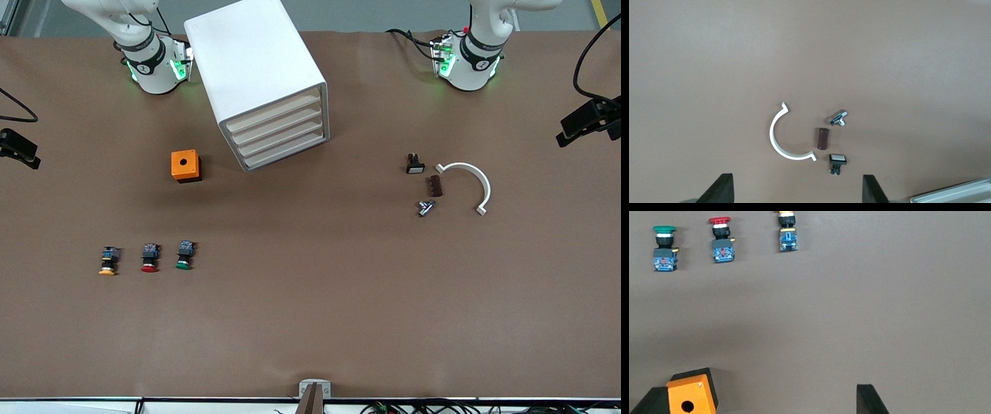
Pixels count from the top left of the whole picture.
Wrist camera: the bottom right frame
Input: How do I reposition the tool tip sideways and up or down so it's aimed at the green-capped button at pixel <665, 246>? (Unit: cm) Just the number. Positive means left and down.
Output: [+18.9, -6.4]
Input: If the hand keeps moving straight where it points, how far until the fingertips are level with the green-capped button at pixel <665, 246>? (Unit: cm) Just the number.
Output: 39.5
